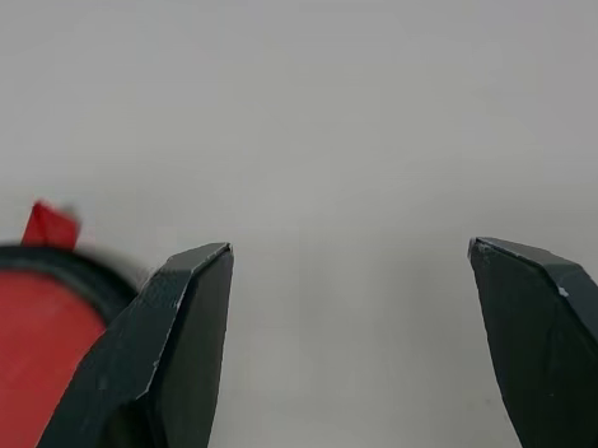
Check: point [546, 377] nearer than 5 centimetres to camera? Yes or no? No
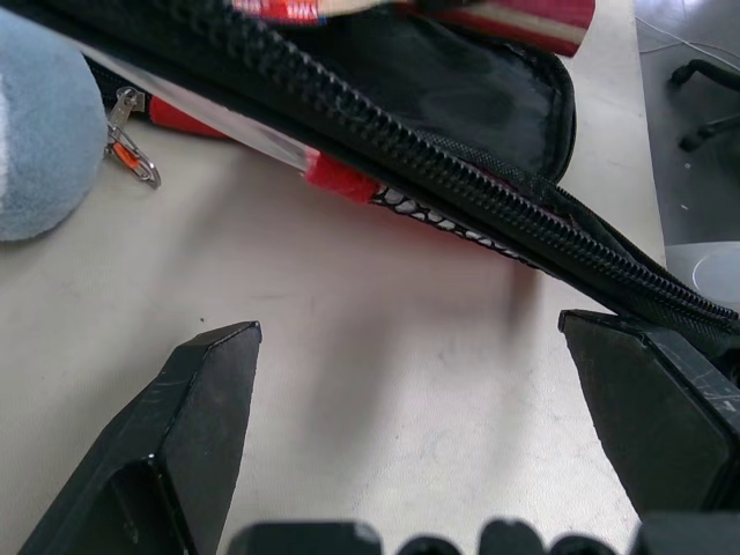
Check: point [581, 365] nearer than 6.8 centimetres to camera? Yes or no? No
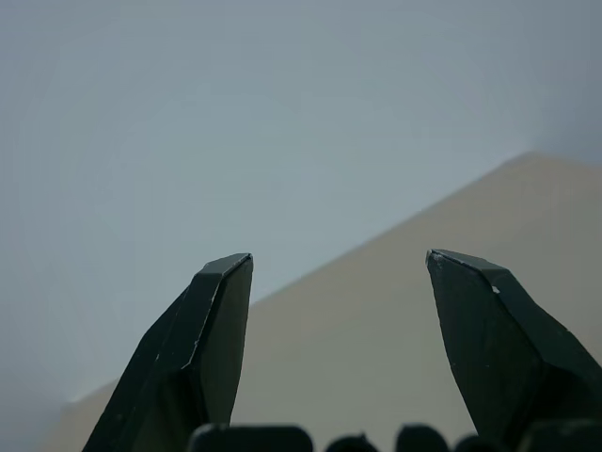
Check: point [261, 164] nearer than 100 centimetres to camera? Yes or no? Yes
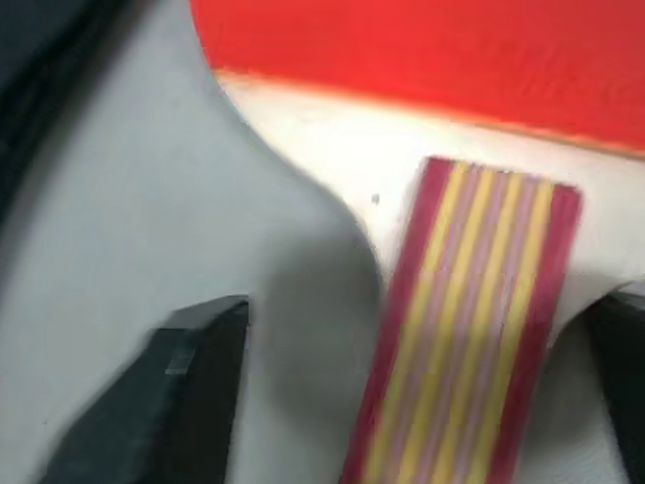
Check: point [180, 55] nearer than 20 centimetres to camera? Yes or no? Yes
